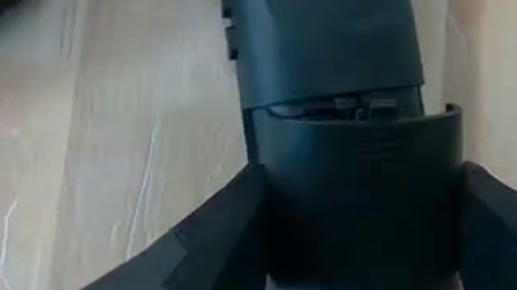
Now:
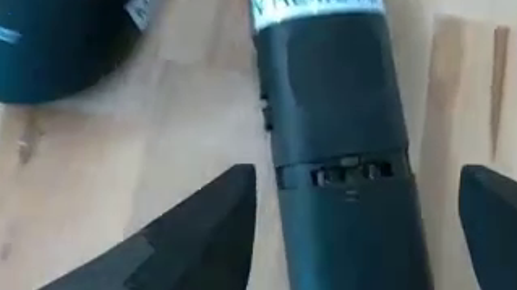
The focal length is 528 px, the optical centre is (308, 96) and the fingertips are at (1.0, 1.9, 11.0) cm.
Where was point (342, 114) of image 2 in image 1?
[334, 34]
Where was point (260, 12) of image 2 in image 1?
out of view
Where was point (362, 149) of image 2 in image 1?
[360, 87]
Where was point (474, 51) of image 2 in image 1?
out of view
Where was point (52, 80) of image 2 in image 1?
out of view
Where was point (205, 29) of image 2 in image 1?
out of view
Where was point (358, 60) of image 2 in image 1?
out of view
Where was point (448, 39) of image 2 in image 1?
out of view
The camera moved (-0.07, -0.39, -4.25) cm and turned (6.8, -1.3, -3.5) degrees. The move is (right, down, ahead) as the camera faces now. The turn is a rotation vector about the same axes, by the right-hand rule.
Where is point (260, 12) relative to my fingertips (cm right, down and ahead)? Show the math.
Match in image 1: out of view, so can't triangulate
Depth ~ 15.9 cm
Right of the camera = (x - centre x) * depth / focal length = (260 - 308) * 15.9 / 528 = -1.4 cm
Down from the camera = (y - centre y) * depth / focal length = (12 - 96) * 15.9 / 528 = -2.5 cm
Offset = (right, down, depth) - fingertips = (-1.4, -2.5, 15.9) - (1.0, 1.9, 11.0) = (-2.4, -4.4, 4.9) cm
Would closing now pinch that exact spot? no
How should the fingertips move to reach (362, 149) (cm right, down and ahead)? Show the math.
Match in image 1: (360, 87)
Lens distortion: small
With the camera's turn undone = (360, 87) rotated by (-6.8, 1.3, 3.5) degrees = (371, 153)
Parallax in x = 371 - 362 = 9 px, too small to triangulate
Depth ~ 14.9 cm
Right of the camera = (x - centre x) * depth / focal length = (362 - 308) * 14.9 / 528 = 1.5 cm
Down from the camera = (y - centre y) * depth / focal length = (149 - 96) * 14.9 / 528 = 1.5 cm
Offset = (right, down, depth) - fingertips = (1.5, 1.5, 14.9) - (1.0, 1.9, 11.0) = (0.5, -0.4, 3.9) cm
Would closing now pinch that exact spot? no
